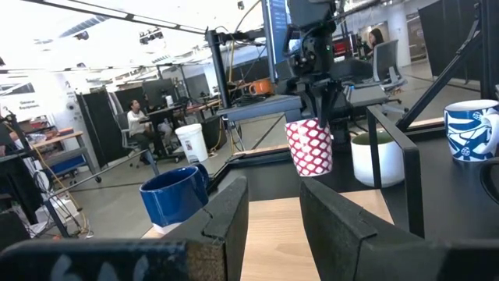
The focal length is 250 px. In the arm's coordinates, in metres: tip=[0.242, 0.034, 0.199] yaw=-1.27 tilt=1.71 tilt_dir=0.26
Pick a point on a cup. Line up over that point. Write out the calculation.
Cup: pixel (309, 136)
Where the gripper would land: below the image
Gap right in the image ≈ 0.082 m
Gap up in the image ≈ 0.348 m
Image right, in the arm's axes = (cos(yaw), sin(yaw)) = (cos(-1.27), sin(-1.27)) = (0.296, -0.955)
Image up, in the arm's axes = (-sin(yaw), cos(yaw)) = (0.955, 0.296)
Move = gap right × image right + gap up × image up = 0.082 × (0.296, -0.955) + 0.348 × (0.955, 0.296) = (0.357, 0.025) m
Target = tip + move = (0.242, 0.034) + (0.357, 0.025) = (0.599, 0.059) m
Length of the move = √(0.357² + 0.025²) = 0.358 m
Already lined up (within 0.02 m)? 0.358 ≥ 0.02, so no
